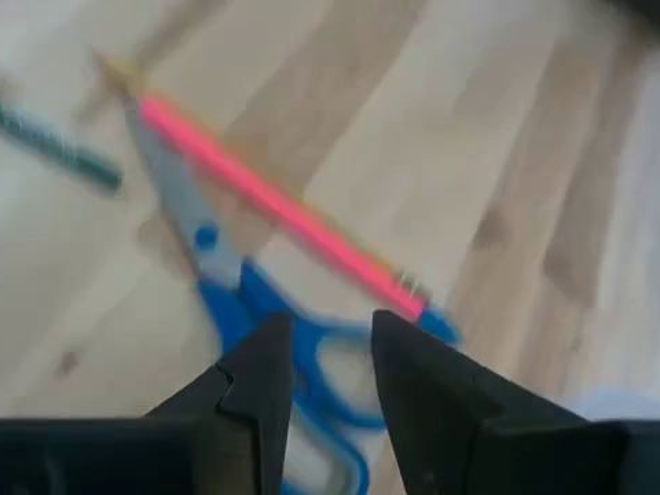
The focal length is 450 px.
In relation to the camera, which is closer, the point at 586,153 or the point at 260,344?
the point at 260,344

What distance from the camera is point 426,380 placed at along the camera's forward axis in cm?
7.4

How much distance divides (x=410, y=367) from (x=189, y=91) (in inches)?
6.90

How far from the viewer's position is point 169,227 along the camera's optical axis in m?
0.18

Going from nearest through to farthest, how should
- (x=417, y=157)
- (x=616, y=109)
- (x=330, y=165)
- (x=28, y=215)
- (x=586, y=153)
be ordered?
(x=28, y=215), (x=330, y=165), (x=417, y=157), (x=586, y=153), (x=616, y=109)

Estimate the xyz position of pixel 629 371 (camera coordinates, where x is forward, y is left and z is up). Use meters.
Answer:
(0.257, -0.163, -0.068)

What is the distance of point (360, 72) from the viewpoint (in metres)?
0.25

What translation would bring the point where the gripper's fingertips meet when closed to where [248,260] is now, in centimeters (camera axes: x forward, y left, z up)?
(7.4, 3.5, 1.4)

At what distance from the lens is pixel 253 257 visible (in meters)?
0.19

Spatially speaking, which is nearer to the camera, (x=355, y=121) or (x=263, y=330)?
(x=263, y=330)

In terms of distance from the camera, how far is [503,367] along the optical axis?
22.5 cm

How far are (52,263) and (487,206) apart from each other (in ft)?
0.71

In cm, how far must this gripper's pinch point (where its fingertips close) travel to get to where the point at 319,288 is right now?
9.0

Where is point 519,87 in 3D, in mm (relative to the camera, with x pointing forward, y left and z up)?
(302, -122, 104)

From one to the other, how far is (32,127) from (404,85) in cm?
19.2

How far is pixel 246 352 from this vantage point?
0.258 feet

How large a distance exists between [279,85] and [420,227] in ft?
0.33

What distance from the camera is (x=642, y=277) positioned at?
0.29 m

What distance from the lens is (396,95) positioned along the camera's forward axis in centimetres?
25.6

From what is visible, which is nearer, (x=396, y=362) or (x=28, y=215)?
(x=396, y=362)

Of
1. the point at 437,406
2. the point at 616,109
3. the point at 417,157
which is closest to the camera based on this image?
the point at 437,406

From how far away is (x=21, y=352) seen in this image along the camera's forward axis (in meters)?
0.14

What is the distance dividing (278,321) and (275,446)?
28mm

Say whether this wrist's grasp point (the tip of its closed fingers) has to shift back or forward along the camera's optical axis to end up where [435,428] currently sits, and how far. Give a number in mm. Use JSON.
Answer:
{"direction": "back", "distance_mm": 37}

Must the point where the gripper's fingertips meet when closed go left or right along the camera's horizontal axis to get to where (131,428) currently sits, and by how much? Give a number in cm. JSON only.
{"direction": "left", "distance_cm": 1.6}

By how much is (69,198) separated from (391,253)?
5.66 inches

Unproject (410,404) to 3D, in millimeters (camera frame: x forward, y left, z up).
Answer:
(82, -14, -28)
